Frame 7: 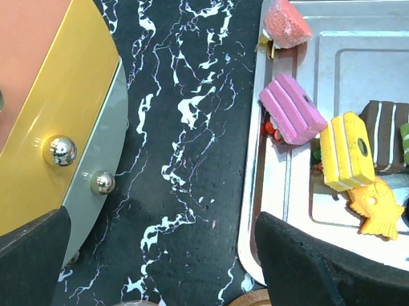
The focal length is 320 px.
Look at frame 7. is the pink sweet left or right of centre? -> right
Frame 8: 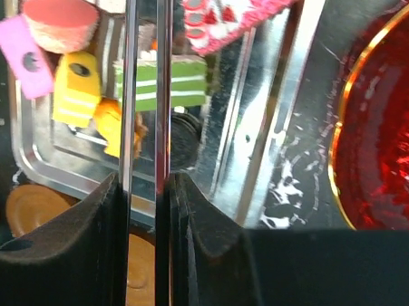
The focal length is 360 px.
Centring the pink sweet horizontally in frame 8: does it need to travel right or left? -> right
